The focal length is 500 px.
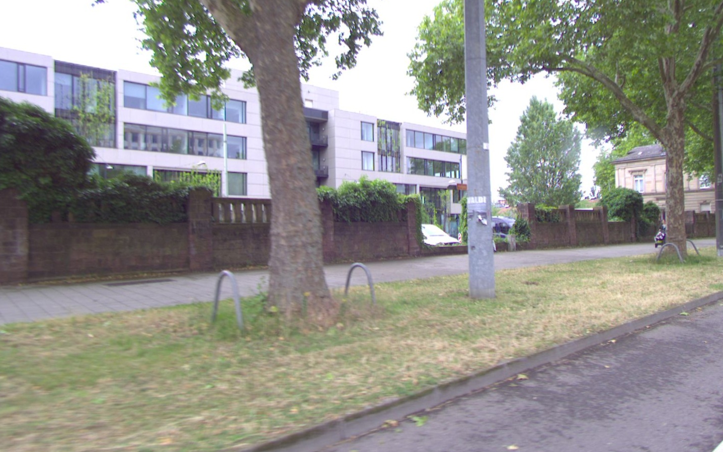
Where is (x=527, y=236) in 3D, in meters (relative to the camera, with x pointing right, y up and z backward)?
(9.01, -0.56, -26.91)

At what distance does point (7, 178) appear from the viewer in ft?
39.5

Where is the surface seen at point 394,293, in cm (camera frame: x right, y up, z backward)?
(64, -127, -976)

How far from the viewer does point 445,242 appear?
2296cm

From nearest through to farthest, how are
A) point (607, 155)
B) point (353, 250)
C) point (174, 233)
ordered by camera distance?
1. point (174, 233)
2. point (353, 250)
3. point (607, 155)

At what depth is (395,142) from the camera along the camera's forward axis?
225ft

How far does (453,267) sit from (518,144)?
4389 centimetres

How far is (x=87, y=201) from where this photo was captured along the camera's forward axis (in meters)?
13.4

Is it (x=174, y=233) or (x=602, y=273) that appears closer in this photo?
(x=602, y=273)

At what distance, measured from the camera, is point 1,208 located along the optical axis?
1207 centimetres

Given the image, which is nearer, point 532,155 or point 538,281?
point 538,281

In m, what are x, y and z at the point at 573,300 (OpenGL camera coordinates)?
(3.65, -1.23, -8.54)

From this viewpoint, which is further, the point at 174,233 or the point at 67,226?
the point at 174,233

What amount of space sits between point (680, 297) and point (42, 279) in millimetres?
13969

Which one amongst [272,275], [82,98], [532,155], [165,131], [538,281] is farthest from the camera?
[532,155]

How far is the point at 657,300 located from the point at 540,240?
67.5 ft

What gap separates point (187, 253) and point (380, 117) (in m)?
54.6

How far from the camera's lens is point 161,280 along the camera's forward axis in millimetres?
12276

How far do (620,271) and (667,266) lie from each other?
6.72 feet

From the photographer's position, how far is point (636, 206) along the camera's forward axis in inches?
1428

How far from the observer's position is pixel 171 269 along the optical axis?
14639 millimetres

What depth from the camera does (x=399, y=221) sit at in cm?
2082

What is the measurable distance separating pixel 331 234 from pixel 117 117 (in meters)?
35.8
